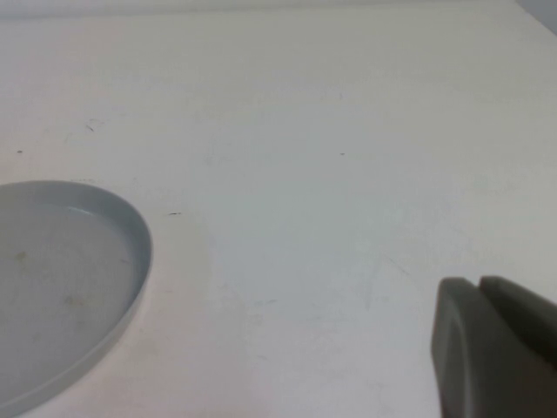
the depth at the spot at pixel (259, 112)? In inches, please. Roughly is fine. It's 19 in away.
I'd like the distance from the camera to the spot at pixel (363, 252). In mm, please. Roughly 343 mm from the viewpoint.
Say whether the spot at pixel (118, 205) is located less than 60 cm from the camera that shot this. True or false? True.
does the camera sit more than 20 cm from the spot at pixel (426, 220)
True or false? True.
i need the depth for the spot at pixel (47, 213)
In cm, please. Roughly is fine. The spot at pixel (47, 213) sits about 36 cm away.
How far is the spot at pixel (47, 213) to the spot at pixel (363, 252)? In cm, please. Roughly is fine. I'd say 21 cm.
